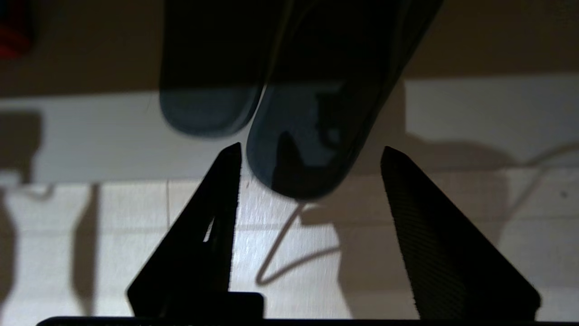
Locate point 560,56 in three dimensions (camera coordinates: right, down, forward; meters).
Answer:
(0.215, -0.084, 0.232)

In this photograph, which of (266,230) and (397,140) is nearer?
(397,140)

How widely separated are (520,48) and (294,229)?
9.98 inches

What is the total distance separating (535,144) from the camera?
23.3cm

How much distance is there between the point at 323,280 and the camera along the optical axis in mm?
303

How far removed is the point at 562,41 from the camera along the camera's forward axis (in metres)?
0.233

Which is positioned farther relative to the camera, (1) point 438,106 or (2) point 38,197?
(2) point 38,197

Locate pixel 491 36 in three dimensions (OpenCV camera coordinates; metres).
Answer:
(0.161, -0.102, 0.234)

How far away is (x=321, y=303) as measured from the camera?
11.90 inches

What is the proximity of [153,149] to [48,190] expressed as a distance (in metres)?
0.172

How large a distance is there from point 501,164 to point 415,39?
0.122m

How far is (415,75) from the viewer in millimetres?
234

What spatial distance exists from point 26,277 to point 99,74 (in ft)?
0.795

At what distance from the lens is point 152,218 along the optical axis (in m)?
0.308

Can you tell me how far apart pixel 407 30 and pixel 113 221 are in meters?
0.336

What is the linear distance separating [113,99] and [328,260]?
24.8 cm

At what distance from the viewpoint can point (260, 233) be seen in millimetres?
306

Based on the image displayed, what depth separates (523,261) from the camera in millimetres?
301

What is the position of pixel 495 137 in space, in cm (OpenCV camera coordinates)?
(16.2, -2.0, 23.2)

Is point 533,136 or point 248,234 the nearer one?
point 533,136

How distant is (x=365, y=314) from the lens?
0.304 m
